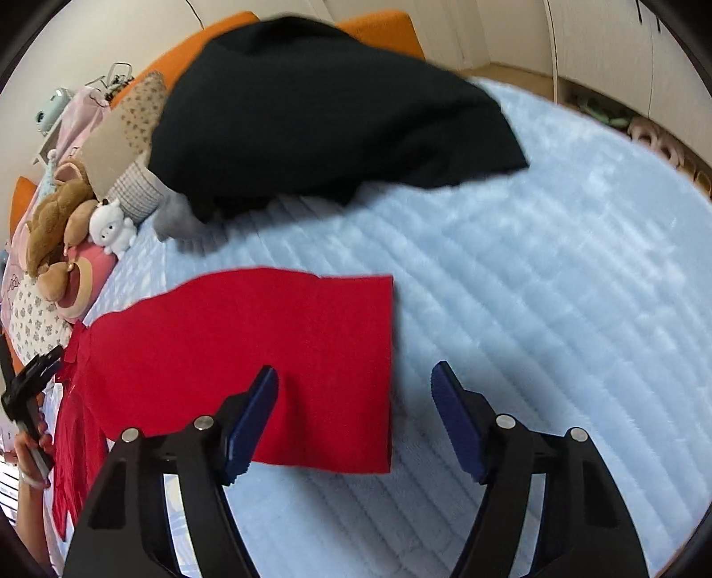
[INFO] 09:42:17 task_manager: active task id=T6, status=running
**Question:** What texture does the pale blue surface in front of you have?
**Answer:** It has a quilted texture with raised, puffy sections separated by stitched lines.

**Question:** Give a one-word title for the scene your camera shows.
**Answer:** Bedroom

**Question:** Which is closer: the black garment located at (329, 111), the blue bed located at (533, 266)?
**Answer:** The blue bed.

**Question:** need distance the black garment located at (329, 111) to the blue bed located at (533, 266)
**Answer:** 15 cm.

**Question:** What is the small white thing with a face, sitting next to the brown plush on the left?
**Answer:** A stuffed toy

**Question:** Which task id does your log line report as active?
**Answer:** T6

